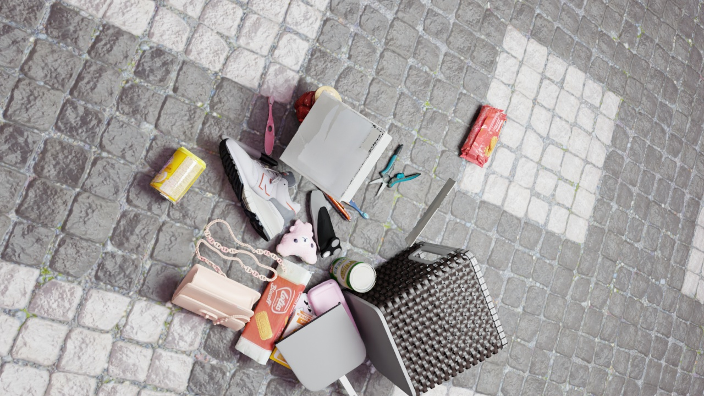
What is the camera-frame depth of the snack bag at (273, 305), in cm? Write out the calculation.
Edge pixels: (297, 264), (248, 357)
True size parallel to the image plane ≈ 23.1 cm
Size in pixels = √((297 − 248)² + (357 − 264)²) = 105 px
Focal length ≈ 500 px
Distance = focal length × true size ÷ size in pixels = 500 × 23.1 ÷ 105 = 110.0 cm
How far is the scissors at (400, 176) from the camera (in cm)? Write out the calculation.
Edge pixels: (378, 196), (416, 172)
True size parallel to the image plane ≈ 11.3 cm
Size in pixels = √((416 − 378)² + (196 − 172)²) = 45 px
Distance = focal length × true size ÷ size in pixels = 500 × 11.3 ÷ 45 = 125.6 cm
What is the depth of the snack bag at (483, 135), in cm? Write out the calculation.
Edge pixels: (497, 108), (470, 162)
True size parallel to the image plane ≈ 16.0 cm
Size in pixels = √((497 − 470)² + (162 − 108)²) = 60 px
Distance = focal length × true size ÷ size in pixels = 500 × 16.0 ÷ 60 = 133.3 cm
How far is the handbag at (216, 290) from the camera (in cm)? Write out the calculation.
Edge pixels: (227, 221), (172, 303)
True size parallel to the image plane ≈ 21.1 cm
Size in pixels = √((227 − 172)² + (303 − 221)²) = 99 px
Distance = focal length × true size ÷ size in pixels = 500 × 21.1 ÷ 99 = 106.6 cm
